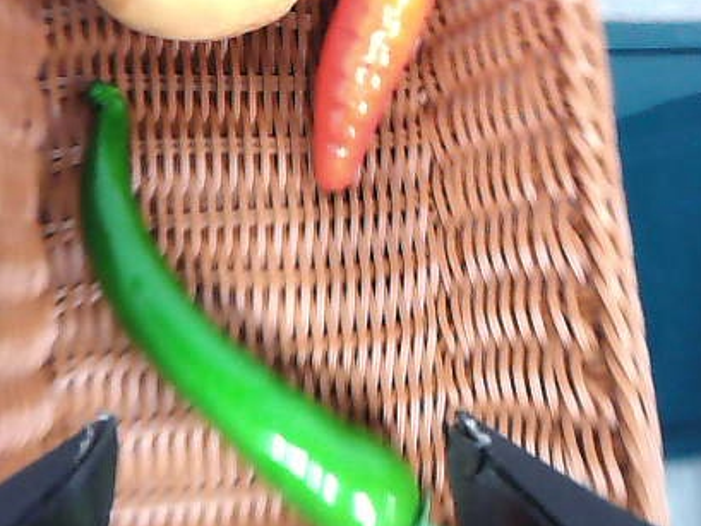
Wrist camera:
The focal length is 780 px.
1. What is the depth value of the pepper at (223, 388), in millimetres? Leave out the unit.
213
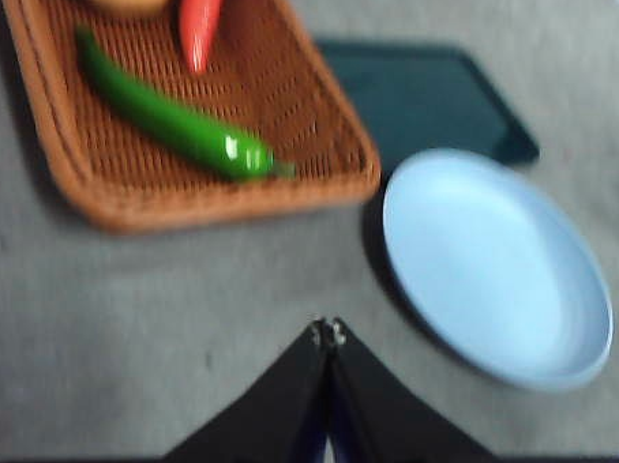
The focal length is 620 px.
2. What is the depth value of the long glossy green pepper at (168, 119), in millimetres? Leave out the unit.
375
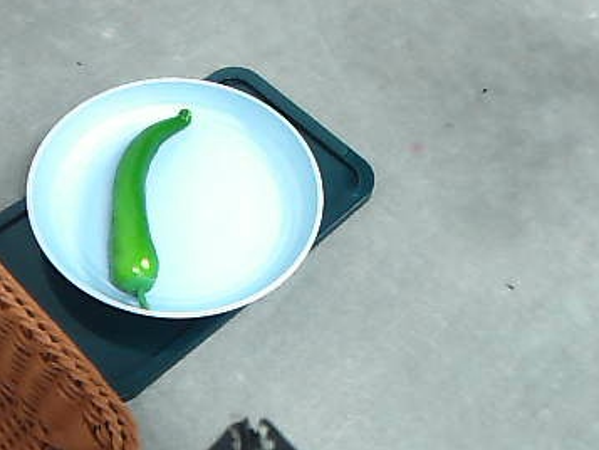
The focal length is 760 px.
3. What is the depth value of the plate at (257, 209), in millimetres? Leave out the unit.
551
